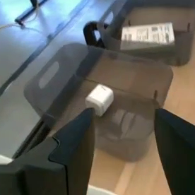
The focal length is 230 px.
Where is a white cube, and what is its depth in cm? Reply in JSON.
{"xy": [99, 98], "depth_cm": 36.7}
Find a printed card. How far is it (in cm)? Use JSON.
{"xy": [148, 34], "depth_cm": 50.5}
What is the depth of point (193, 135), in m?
0.077
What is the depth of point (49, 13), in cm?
282.9
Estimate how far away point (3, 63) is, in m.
2.188
